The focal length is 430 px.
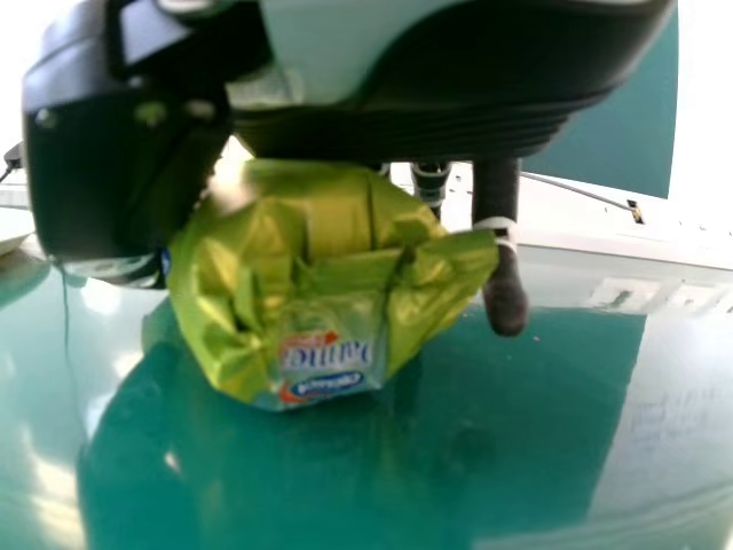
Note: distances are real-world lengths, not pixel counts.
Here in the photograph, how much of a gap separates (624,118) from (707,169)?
8.64 inches

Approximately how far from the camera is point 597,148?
2.075ft

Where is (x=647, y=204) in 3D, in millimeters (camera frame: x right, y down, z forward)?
(401, -111, 601)

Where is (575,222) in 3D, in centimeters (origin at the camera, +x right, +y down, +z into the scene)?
(24.9, -7.1, 54.9)

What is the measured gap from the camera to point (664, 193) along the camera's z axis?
26.12 inches

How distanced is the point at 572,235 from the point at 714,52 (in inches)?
21.66

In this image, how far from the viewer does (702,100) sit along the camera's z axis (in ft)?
2.10

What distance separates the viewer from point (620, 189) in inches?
25.55

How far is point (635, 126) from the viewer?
63.4 cm

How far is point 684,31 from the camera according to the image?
23.92 inches

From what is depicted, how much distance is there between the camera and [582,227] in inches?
21.50

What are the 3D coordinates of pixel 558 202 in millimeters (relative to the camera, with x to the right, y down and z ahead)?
(231, -101, 564)

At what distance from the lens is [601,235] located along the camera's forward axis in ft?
1.79

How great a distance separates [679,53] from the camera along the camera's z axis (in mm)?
616
